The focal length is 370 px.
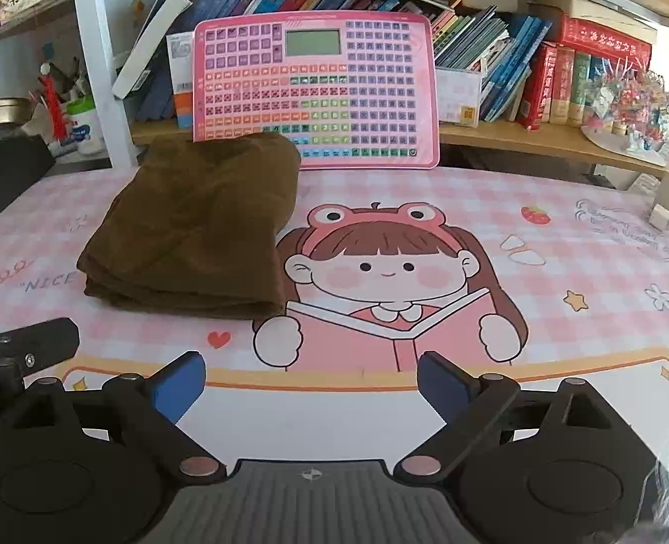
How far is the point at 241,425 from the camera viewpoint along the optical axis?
20.2 cm

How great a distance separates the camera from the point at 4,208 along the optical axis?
0.416 metres

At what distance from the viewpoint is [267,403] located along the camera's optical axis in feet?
0.705

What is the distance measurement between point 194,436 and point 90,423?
14.1 cm

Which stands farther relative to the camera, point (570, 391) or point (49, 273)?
point (49, 273)

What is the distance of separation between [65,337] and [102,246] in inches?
5.79

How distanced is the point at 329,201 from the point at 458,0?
35.1cm

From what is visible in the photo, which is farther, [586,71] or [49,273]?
[586,71]

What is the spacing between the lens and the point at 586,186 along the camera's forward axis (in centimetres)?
45.0

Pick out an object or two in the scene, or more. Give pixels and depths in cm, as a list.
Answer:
- pink keypad board [316, 86]: 42.2 cm

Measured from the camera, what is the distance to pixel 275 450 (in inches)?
7.55

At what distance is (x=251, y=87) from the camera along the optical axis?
0.419 meters

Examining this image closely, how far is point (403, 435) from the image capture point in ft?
0.654

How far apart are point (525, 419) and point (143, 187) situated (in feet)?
1.062

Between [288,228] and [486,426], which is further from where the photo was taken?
[288,228]

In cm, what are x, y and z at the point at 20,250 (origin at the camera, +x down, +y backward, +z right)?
(-2.4, -33.3, -37.0)

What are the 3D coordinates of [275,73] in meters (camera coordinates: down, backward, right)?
(-0.245, -0.416, -0.069)

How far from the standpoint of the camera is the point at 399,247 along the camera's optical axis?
0.334 meters
